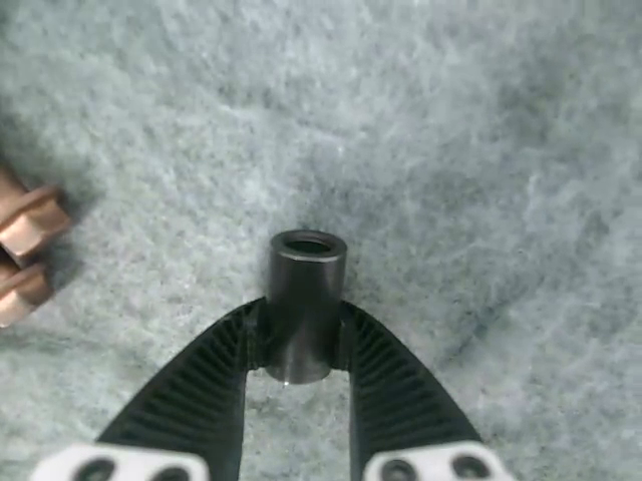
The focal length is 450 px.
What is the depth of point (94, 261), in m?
0.119
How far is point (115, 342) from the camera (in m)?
0.126
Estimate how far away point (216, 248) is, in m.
0.118
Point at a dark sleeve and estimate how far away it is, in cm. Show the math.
Position in the image: (306, 276)
Edge pixels: (303, 383), (306, 230)
Size in the image = sqrt((306 - 303)^2 + (383 - 230)^2) = 153 px
Actual size ≈ 3.7 cm
Depth = focal length * actual size / size in the image = 450 * 3.7 / 153 = 10.9 cm
